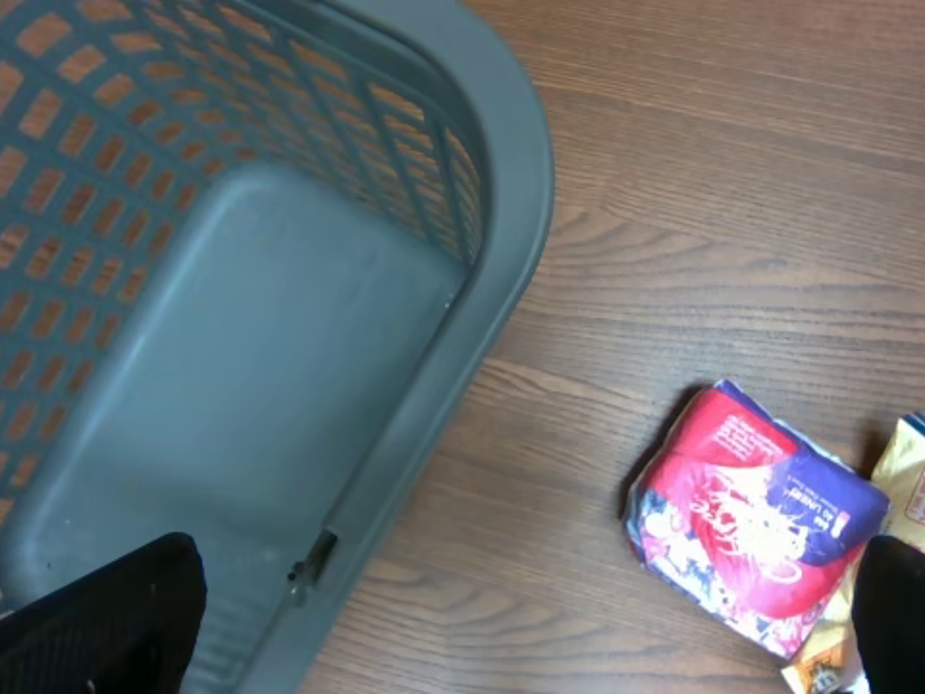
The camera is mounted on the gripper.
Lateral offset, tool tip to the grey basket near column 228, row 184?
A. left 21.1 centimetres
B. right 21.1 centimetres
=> A.
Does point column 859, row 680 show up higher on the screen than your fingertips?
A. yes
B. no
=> B.
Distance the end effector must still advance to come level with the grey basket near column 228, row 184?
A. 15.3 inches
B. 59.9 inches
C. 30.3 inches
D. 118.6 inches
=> A.
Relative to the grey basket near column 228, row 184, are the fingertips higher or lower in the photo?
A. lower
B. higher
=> A.
